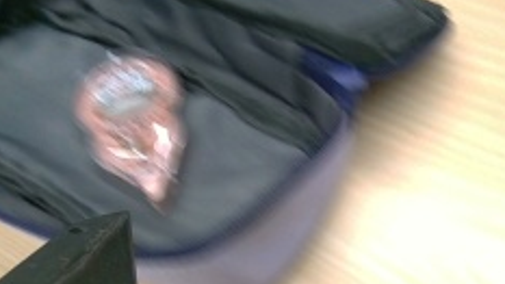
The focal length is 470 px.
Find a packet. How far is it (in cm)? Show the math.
Pixel: (135, 120)
Endpoints: (87, 131), (185, 131)
Span in pixels = 185 - 87 = 98 px
True span ≈ 4.7 cm
Depth = focal length * true span / span in pixels = 470 * 4.7 / 98 = 22.5 cm
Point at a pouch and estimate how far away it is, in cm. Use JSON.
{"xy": [256, 159], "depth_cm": 21.6}
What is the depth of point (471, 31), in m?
0.265
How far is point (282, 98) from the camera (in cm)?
22.1
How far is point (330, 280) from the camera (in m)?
0.191
